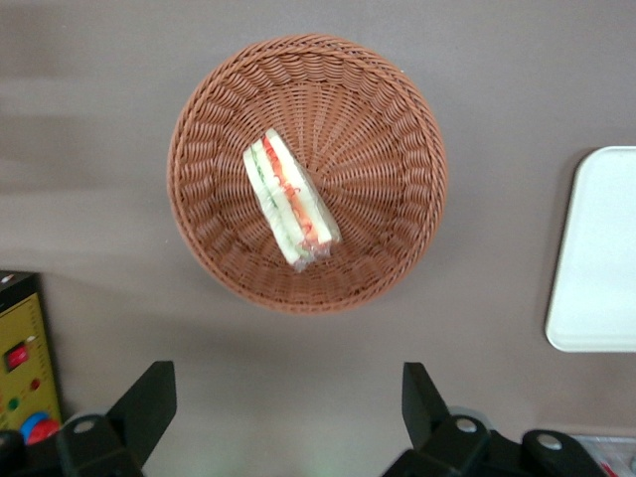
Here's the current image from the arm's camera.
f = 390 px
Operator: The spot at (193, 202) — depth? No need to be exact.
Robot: around 43cm
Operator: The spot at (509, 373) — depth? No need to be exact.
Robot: around 53cm
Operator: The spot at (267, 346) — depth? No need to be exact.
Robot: around 53cm
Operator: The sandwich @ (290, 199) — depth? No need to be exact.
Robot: around 37cm
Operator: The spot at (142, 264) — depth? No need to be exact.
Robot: around 49cm
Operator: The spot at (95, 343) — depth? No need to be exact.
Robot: around 53cm
